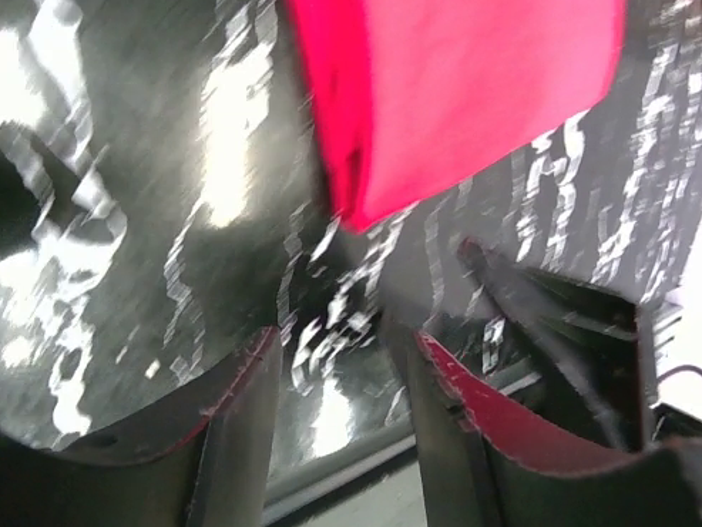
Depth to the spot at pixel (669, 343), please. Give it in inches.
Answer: approximately 30.4 in
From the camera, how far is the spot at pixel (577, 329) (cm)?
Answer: approximately 23.5 cm
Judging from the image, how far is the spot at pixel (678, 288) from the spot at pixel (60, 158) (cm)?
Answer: approximately 74.6 cm
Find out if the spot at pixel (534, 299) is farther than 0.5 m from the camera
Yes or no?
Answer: no
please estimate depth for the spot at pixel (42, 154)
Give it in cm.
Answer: approximately 16.2 cm
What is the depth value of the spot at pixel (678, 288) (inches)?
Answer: approximately 27.9 in
